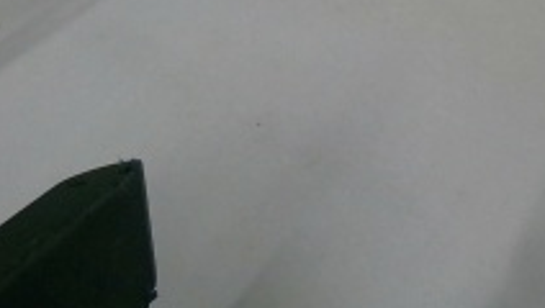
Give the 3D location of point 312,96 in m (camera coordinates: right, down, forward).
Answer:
(0.012, -0.016, 0.158)

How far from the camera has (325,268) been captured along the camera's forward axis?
129mm

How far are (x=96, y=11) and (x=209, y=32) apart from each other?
0.034 m

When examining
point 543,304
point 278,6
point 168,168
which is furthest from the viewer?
point 278,6

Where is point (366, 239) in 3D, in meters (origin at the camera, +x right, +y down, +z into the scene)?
(0.023, 0.021, 0.132)

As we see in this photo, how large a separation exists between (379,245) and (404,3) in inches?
3.46

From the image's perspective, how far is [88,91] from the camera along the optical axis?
15.9 centimetres

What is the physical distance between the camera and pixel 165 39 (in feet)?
0.557

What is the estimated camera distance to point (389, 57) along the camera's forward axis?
16.6 centimetres

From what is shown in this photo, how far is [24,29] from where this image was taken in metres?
0.172

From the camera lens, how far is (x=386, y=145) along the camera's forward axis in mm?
148

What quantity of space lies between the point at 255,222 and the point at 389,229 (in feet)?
0.106

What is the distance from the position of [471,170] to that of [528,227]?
0.021 m

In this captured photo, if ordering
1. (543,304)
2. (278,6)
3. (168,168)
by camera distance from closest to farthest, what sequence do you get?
(543,304) → (168,168) → (278,6)

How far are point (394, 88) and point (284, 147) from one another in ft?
0.125

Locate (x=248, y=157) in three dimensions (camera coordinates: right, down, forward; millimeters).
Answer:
(-5, 1, 146)

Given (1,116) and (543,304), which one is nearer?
(543,304)

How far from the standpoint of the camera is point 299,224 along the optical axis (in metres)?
0.135

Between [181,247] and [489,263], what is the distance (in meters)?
0.072

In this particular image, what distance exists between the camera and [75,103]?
15.7cm

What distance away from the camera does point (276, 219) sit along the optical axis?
136 mm

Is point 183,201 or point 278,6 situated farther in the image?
point 278,6

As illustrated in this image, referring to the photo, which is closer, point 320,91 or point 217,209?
point 217,209
